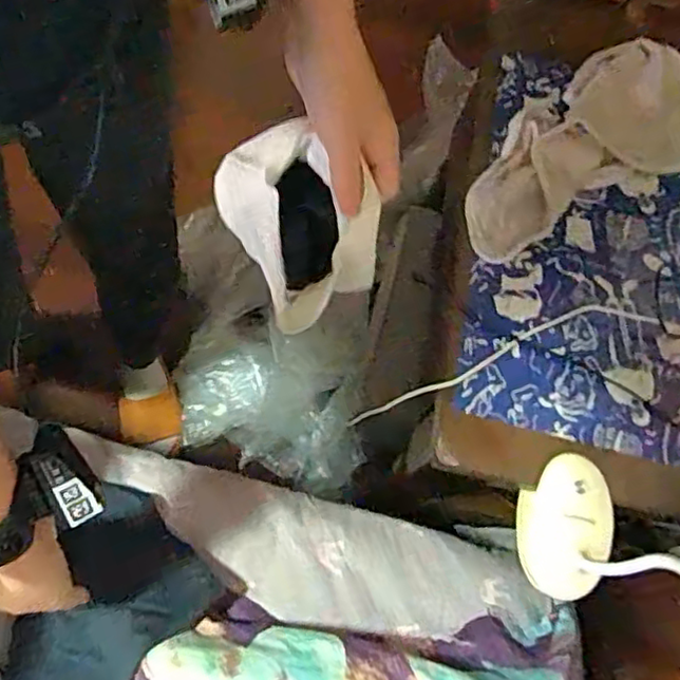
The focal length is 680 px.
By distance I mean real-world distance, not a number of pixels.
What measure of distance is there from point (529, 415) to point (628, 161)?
319 mm

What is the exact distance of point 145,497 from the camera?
67.3cm

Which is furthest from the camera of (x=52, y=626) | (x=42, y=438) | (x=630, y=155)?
(x=630, y=155)

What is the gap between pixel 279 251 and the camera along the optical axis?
0.498m

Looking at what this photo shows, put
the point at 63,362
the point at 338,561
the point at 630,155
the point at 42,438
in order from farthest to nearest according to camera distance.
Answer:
the point at 63,362
the point at 630,155
the point at 338,561
the point at 42,438

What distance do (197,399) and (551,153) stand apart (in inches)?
28.75

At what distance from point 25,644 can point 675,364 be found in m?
0.659

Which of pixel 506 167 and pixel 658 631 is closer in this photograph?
pixel 658 631

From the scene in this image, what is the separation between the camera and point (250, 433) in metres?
1.184

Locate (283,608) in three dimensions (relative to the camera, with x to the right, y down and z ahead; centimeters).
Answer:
(-5.5, 24.8, 65.1)

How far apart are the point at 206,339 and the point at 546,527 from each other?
2.431 ft

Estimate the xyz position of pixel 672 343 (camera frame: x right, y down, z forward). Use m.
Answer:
(0.326, 0.001, 0.704)

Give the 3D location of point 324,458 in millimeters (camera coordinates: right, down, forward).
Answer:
(-30, 194, 1153)

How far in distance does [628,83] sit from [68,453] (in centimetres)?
70.7

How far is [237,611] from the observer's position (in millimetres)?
638

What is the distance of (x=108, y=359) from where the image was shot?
1.167 meters

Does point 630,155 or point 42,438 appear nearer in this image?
point 42,438

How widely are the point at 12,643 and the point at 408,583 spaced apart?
14.39 inches

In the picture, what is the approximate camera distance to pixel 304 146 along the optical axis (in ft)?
1.508

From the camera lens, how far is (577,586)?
23.72 inches

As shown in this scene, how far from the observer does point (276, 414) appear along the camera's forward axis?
1192 millimetres

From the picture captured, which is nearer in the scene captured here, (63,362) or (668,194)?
(668,194)

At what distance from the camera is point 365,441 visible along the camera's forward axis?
1134 millimetres
